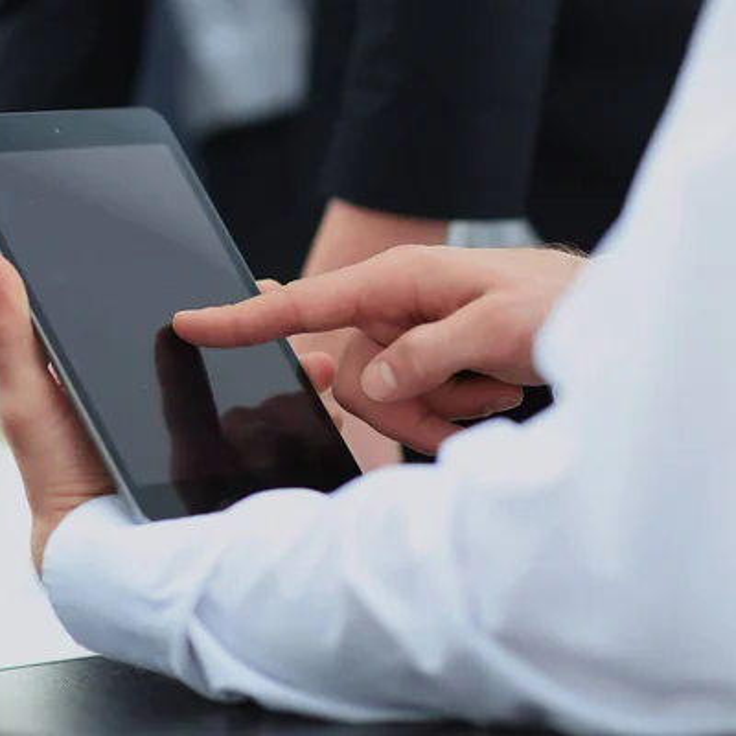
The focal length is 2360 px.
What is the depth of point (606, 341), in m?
0.764
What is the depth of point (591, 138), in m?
1.334
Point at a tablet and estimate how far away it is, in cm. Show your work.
Location: (127, 297)
Edge pixels: (10, 116), (264, 488)
Size in pixels = sqrt((264 - 10)^2 + (488 - 116)^2) = 450 px
Real size ≈ 18.7 cm
Depth = focal length * real size / size in pixels = 2360 * 18.7 / 450 = 98.1 cm
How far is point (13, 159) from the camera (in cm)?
100.2
